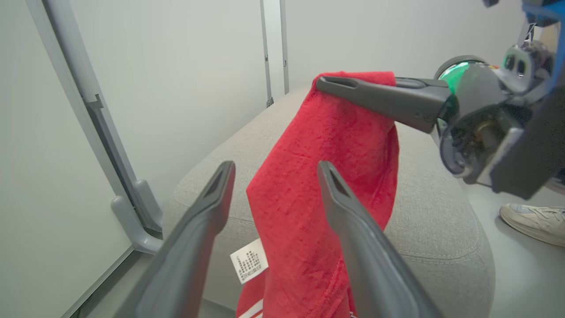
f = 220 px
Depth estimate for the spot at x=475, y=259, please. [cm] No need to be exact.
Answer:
The depth is 25 cm.
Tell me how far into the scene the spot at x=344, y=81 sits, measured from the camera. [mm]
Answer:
Estimated at 149 mm.
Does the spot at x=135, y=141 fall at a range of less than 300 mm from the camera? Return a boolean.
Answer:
false
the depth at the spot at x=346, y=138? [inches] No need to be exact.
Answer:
I'd estimate 6 in.
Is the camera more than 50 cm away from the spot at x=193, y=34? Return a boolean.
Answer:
true
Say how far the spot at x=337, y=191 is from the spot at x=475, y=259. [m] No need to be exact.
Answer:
About 0.30 m, straight-line.
